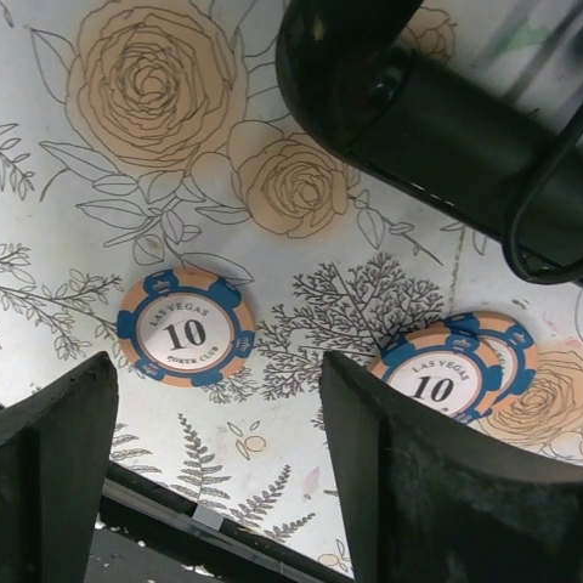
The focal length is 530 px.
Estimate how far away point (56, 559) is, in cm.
9.5
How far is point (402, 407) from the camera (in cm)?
9.9
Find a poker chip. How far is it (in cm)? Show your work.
Pixel: (185, 324)
Edge pixels: (117, 327), (254, 327)
Size in pixels = 254 - 117 = 137 px
True size ≈ 4.0 cm
Depth = focal length * true size / size in pixels = 530 * 4.0 / 137 = 15.5 cm
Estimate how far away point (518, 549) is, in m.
0.054
